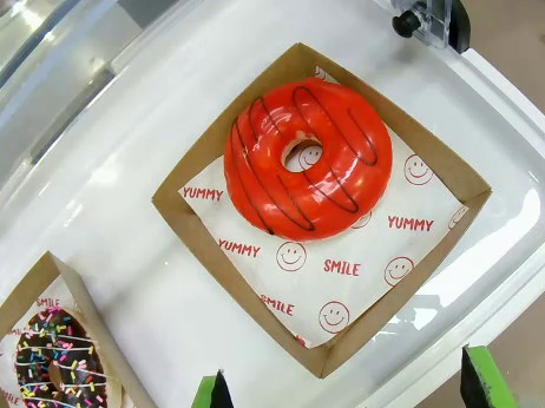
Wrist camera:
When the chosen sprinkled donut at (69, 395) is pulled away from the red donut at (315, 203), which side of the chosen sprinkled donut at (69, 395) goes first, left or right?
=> Left.
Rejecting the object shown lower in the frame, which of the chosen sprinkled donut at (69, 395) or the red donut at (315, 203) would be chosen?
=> The red donut.
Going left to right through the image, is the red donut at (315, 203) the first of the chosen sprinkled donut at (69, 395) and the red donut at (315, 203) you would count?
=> No.
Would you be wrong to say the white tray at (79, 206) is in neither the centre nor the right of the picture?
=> No.
